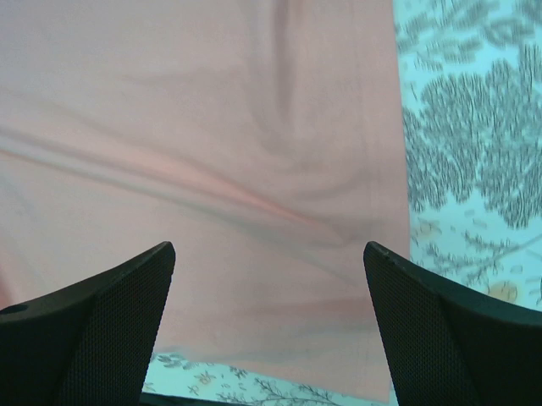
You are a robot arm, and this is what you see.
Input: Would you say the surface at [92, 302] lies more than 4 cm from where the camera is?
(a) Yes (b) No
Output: a
